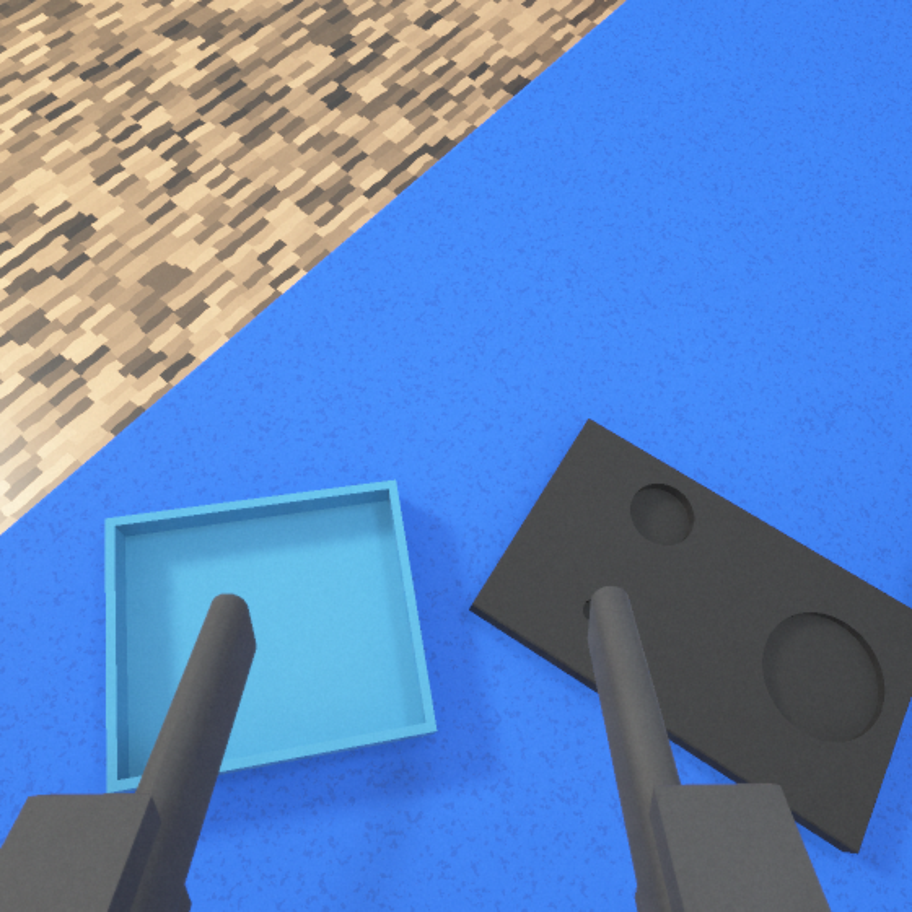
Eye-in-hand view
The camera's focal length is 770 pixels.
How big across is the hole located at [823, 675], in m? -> 0.038
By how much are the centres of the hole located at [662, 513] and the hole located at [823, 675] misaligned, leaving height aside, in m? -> 0.068
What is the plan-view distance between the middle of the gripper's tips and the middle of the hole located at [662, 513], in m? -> 0.096
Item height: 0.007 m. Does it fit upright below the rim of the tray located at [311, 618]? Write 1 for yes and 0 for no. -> 1
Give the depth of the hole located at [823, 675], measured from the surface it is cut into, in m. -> 0.003
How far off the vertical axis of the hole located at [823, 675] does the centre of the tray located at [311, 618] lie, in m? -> 0.168
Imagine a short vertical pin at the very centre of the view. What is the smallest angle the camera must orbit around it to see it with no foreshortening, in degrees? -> 66
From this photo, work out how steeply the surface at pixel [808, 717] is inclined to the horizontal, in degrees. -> 0
